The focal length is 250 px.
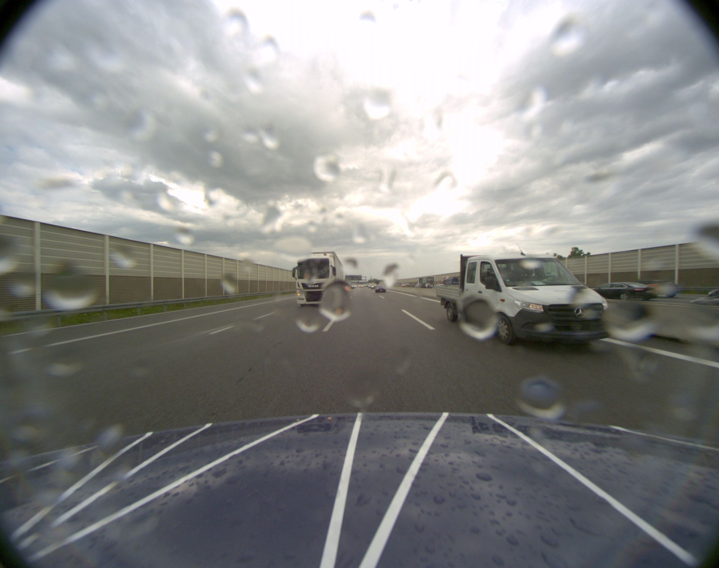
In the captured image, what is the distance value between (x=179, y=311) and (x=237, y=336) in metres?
14.4

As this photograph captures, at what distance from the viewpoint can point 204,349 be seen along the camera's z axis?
22.4 ft

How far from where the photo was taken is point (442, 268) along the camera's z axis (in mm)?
10721

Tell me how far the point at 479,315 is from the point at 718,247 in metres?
39.5

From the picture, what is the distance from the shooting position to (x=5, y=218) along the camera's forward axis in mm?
13630

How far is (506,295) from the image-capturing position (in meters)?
7.93

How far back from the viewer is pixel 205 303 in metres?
24.7

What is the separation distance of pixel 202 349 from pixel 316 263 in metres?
11.1

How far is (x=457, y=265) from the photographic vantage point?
11228 mm

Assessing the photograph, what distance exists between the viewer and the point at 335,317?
1238 cm

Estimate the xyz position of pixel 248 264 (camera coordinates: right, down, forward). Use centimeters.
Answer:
(-1893, -374, 4241)

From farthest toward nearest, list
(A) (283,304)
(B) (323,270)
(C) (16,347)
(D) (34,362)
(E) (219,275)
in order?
(E) (219,275), (A) (283,304), (B) (323,270), (C) (16,347), (D) (34,362)

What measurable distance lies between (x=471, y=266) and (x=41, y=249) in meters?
23.9

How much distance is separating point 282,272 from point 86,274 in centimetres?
4315

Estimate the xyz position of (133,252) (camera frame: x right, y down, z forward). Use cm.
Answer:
(-1911, -289, 2119)

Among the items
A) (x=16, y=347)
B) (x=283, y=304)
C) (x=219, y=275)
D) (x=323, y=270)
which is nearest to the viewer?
(x=16, y=347)

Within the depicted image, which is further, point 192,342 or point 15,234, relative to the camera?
point 15,234

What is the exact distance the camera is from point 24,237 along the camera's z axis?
1437 cm

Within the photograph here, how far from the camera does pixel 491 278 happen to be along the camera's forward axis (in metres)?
9.93

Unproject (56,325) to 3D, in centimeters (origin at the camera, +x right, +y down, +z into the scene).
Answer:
(-1537, 196, 1274)

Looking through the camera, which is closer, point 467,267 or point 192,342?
point 192,342

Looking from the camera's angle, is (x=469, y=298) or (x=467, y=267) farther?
(x=467, y=267)

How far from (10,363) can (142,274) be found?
19646 millimetres
